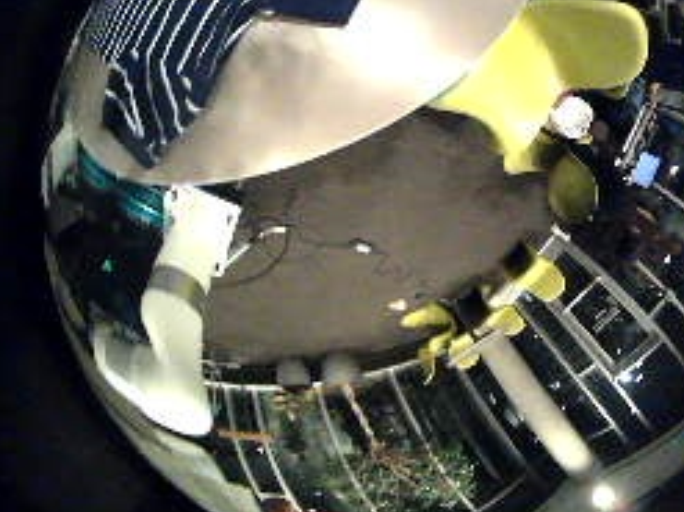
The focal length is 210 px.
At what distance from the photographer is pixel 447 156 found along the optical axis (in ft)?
3.38

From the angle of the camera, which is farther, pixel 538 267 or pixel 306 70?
pixel 538 267

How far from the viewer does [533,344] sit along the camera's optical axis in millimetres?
3101

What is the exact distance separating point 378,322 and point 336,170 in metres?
1.88

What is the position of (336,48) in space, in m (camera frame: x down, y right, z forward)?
(-0.205, -0.025, 0.150)

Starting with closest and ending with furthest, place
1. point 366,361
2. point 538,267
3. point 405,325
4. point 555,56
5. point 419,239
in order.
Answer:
point 555,56, point 419,239, point 538,267, point 405,325, point 366,361

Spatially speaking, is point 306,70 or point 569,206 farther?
point 569,206

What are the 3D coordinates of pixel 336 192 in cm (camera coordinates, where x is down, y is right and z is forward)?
(-34.5, -4.1, 114.2)

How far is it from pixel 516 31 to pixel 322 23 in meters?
0.70

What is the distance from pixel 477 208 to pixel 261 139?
1.67 meters

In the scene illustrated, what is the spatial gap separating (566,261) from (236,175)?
461.2cm

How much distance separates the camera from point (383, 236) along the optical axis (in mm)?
1438

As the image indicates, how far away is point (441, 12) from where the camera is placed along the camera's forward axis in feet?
0.36

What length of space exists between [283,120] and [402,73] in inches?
5.90

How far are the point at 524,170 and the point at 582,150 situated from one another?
19.40 inches

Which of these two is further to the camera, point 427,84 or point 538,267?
point 538,267

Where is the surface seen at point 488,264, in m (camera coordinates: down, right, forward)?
(0.196, 1.695, 2.102)

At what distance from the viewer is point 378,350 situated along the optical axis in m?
3.16

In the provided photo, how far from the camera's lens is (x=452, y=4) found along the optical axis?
9.7 centimetres

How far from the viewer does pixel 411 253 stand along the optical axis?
1623 mm

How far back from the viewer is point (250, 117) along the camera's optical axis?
0.20 metres

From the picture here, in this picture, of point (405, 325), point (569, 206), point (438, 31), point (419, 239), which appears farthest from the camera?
point (405, 325)

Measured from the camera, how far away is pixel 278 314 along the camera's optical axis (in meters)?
1.95
